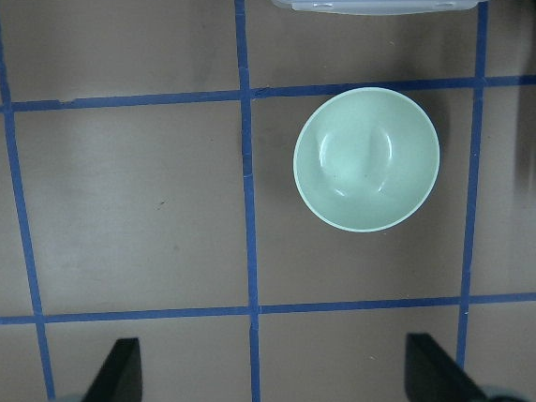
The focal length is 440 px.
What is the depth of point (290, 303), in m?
0.491
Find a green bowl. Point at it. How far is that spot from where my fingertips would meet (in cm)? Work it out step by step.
Where the fingertips would meet: pixel (270, 345), depth ≈ 16.0 cm
Green bowl: pixel (365, 164), depth ≈ 45.2 cm
Forward = object depth − fingertip depth = 45.2 − 16.0 = 29.2 cm
Right of the fingertips ≈ 12.1 cm
Down from the fingertips ≈ -8.2 cm
Distance = √(forward² + right² + down²) = √(29.2² + 12.1² + (-8.2)²) = 32.7 cm
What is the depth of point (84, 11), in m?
0.427
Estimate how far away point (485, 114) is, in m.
0.446
